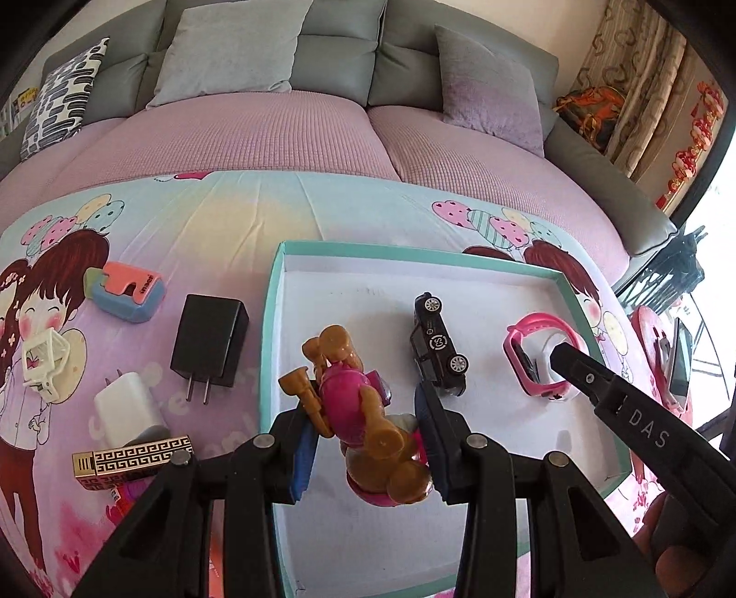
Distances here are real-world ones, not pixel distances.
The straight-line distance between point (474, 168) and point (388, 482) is 0.528 m.
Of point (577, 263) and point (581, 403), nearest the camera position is point (581, 403).
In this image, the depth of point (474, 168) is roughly 0.447 m.
